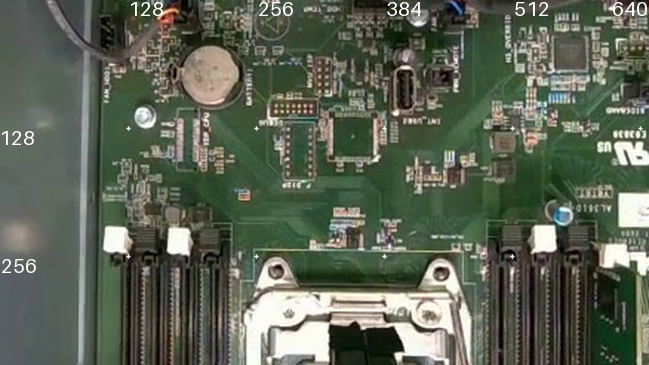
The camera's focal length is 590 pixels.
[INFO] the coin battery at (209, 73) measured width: 0.8 inches
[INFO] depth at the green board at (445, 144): 7.9 inches
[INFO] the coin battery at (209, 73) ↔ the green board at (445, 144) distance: 3.3 inches
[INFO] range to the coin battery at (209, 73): 7.8 inches
